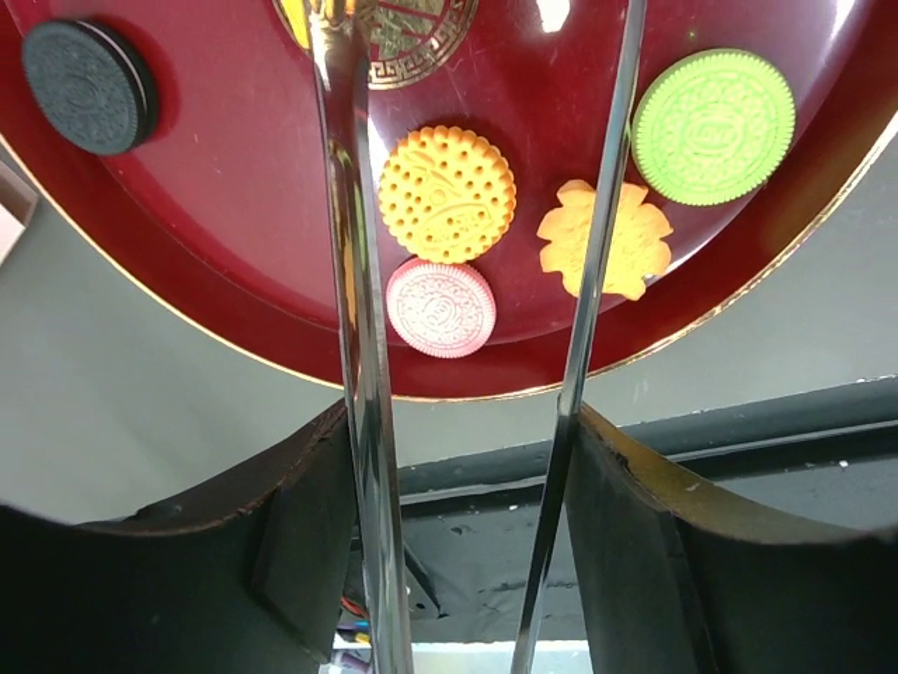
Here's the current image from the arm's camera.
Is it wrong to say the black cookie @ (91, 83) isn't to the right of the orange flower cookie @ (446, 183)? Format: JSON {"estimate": "no"}
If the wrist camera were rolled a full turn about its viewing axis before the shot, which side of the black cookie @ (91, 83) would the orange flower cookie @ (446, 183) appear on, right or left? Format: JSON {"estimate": "right"}
